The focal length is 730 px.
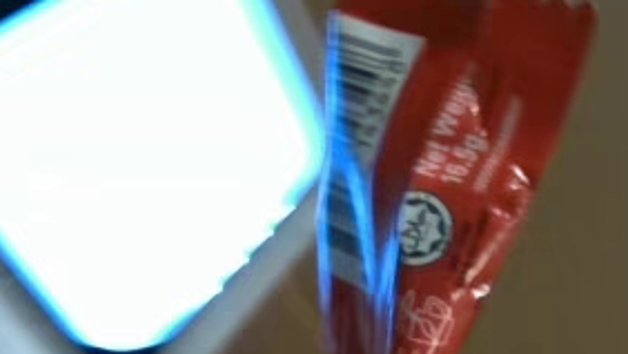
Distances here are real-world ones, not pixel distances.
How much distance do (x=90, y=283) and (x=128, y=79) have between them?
42 mm

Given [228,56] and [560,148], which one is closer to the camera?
[228,56]

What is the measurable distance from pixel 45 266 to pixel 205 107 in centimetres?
5.1

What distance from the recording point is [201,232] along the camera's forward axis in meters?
0.165

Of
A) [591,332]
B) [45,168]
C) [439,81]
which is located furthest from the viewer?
[591,332]

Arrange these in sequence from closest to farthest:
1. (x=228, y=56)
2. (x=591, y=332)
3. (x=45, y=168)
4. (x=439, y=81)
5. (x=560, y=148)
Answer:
(x=439, y=81)
(x=45, y=168)
(x=228, y=56)
(x=560, y=148)
(x=591, y=332)

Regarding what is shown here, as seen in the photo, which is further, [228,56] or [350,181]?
[228,56]

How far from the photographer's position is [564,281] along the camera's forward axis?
0.299 metres

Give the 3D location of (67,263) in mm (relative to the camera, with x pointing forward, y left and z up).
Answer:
(140, 46, -16)

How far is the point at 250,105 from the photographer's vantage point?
0.178m

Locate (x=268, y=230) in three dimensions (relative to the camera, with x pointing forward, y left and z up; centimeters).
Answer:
(17.9, 1.1, -1.3)

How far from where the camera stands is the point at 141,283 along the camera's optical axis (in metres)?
0.152

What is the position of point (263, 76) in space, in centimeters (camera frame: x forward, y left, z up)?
(18.3, 1.2, 2.5)

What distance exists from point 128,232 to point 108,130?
21 millimetres

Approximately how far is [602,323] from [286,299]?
142 mm

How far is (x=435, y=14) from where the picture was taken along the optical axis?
0.079 meters

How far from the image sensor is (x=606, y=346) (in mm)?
310

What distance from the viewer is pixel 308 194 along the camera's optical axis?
19.0 cm

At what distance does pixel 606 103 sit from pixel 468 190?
0.652 ft

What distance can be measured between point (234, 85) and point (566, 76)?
108 millimetres

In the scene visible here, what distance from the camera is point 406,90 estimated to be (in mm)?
79

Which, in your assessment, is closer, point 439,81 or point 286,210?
point 439,81

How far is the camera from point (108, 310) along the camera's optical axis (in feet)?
0.478
